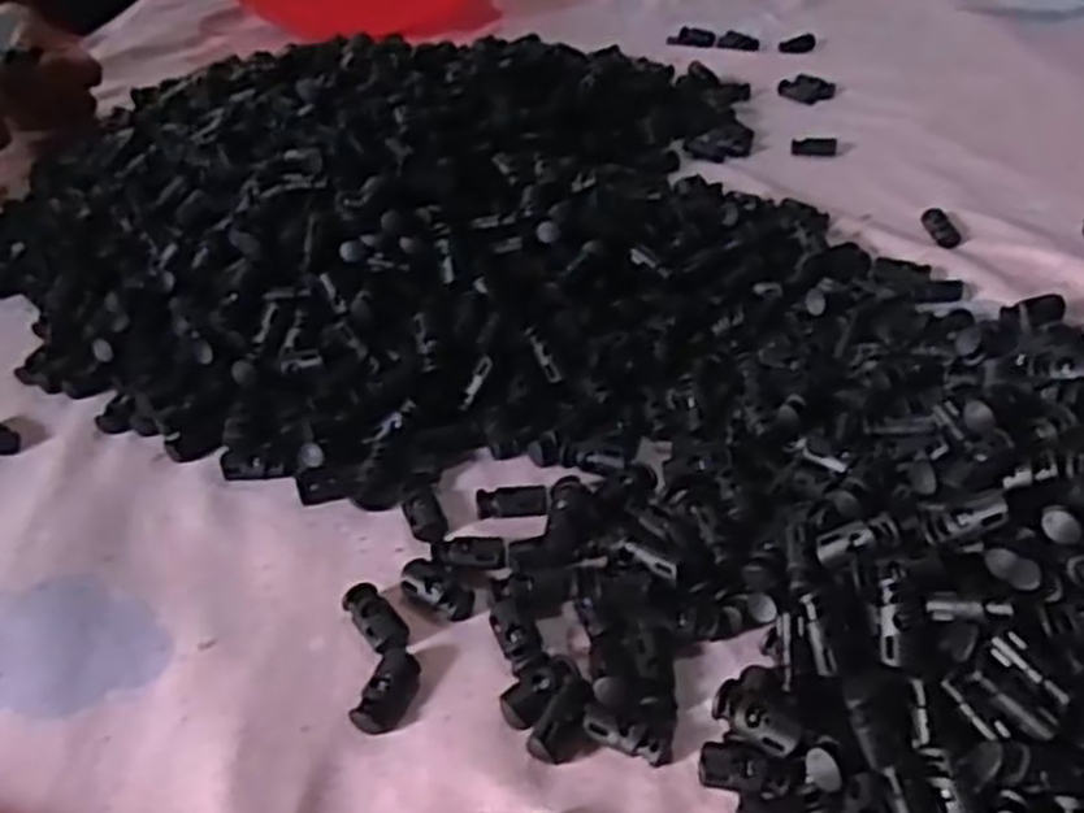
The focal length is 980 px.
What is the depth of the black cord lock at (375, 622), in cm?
33.9
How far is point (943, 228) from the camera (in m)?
0.537
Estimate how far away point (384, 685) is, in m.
0.315
